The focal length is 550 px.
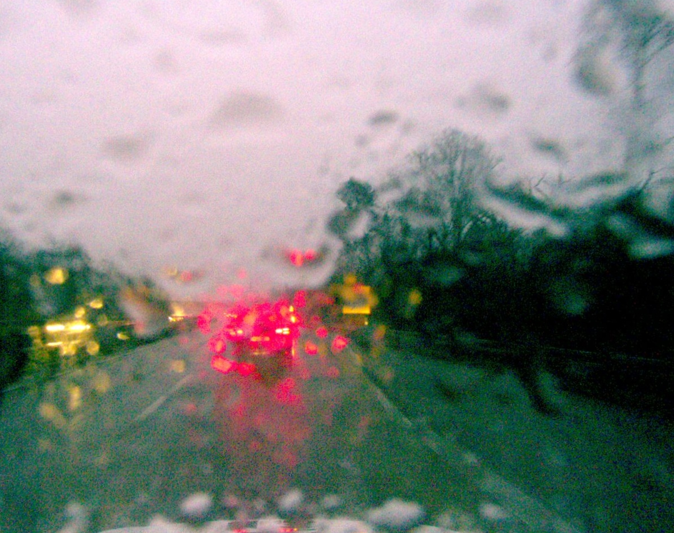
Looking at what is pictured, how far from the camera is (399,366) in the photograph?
148 ft

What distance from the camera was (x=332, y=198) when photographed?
4553cm

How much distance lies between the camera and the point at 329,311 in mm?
45551

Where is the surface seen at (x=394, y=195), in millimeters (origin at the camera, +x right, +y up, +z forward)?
(4408, 5522, 45334)

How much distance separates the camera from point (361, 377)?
4504cm

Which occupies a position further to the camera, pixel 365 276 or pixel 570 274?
pixel 365 276

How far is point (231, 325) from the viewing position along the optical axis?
45.5 feet

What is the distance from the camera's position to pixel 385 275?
150ft

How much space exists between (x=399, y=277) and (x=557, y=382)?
33661mm

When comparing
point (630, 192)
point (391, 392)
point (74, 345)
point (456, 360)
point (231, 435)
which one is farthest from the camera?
point (391, 392)

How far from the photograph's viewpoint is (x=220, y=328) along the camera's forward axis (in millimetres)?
13944

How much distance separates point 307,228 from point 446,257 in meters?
18.7

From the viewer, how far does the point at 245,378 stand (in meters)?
13.8

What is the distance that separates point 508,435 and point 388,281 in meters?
38.6

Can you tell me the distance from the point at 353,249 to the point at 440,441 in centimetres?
3923

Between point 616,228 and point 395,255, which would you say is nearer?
point 616,228

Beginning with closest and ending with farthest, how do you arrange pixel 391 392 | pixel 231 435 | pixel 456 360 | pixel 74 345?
pixel 231 435
pixel 456 360
pixel 74 345
pixel 391 392

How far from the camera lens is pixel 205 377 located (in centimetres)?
1360

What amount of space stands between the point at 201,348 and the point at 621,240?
2303 cm

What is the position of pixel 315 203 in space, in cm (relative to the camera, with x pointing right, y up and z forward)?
(-186, 506, 4542)

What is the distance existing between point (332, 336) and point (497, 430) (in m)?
38.3

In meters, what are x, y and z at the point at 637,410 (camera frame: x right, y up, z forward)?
(4.51, -2.17, 8.89)

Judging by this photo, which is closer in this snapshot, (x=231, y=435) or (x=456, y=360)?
(x=231, y=435)
